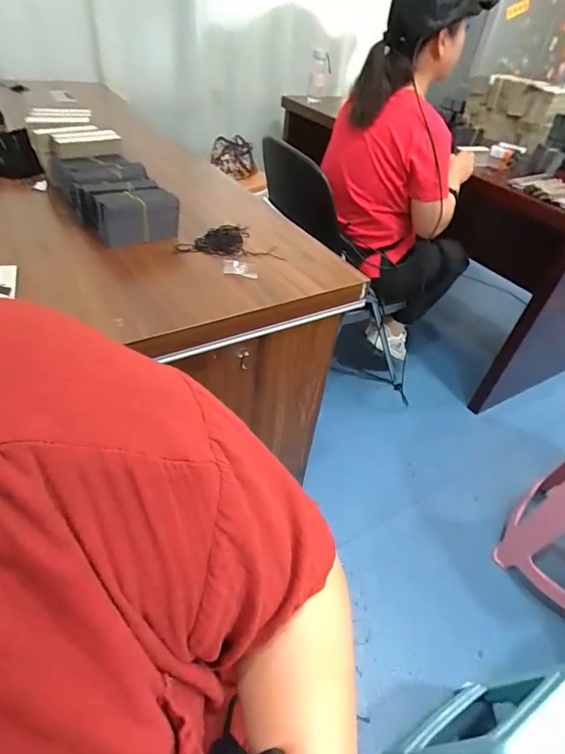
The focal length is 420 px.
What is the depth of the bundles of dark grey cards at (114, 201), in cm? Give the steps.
Opposite edges: (63, 199), (178, 200)
Real size ~ 21.9 cm
Size in pixels = sqrt((178 - 63)**2 + (200 - 199)**2) = 115 px
Depth = focal length * real size / size in pixels = 420 * 21.9 / 115 = 80.0 cm
